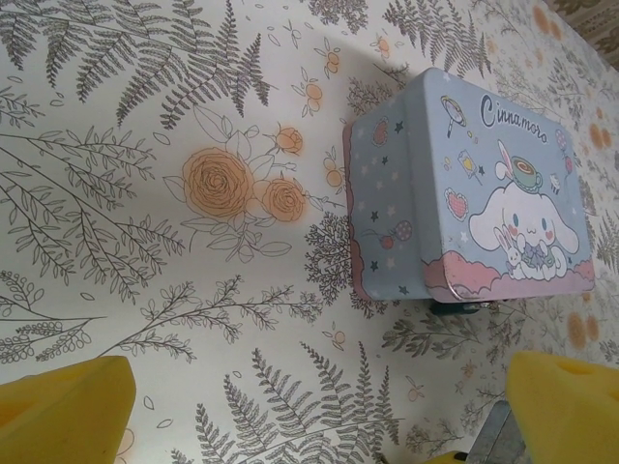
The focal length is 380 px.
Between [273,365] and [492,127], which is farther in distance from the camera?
[492,127]

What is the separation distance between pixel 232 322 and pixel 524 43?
0.49m

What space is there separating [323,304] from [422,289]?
0.06 m

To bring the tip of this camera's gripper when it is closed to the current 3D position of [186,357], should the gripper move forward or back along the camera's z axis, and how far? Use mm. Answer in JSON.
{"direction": "forward", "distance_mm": 87}

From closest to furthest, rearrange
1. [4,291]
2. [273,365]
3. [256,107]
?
[4,291] < [273,365] < [256,107]

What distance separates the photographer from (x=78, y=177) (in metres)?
0.17

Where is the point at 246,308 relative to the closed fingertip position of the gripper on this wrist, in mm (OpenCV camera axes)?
(-37, 6, 108)

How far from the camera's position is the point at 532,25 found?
482 mm

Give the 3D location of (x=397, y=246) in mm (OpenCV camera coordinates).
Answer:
(48, 8, 211)

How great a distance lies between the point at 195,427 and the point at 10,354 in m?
0.08

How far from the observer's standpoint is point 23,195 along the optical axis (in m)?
0.16

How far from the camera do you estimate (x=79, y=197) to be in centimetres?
16.8

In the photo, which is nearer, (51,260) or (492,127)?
(51,260)

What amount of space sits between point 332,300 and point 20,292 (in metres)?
0.15

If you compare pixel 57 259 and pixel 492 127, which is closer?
pixel 57 259

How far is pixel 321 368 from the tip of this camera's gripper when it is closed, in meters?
0.13

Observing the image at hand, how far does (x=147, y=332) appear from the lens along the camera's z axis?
0.17m

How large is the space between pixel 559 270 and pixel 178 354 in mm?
239

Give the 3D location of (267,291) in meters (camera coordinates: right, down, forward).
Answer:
(-0.025, 0.033, 0.210)

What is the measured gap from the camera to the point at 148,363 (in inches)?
6.73

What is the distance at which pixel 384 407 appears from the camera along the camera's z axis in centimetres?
24.0

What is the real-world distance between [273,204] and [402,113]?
91mm

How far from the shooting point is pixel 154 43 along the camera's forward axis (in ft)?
0.66

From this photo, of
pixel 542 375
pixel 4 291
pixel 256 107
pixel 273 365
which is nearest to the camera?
pixel 542 375

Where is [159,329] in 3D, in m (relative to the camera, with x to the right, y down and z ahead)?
(-0.072, 0.045, 0.176)

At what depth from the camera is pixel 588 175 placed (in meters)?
0.50

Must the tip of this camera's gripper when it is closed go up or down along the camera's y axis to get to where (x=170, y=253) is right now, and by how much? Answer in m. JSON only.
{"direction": "up", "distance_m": 0.024}
